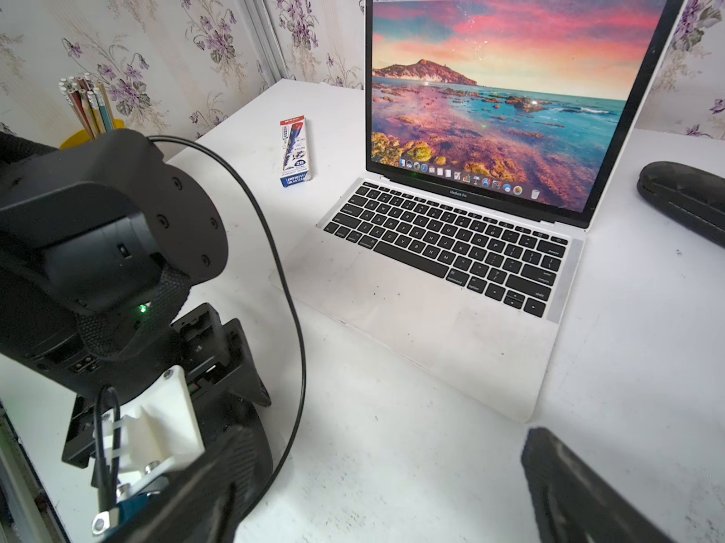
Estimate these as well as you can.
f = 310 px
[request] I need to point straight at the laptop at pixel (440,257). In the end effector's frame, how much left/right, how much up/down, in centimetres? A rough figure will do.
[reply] Go 6 cm right and 6 cm down.
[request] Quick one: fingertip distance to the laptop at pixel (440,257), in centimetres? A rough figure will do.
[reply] Estimated at 27 cm.
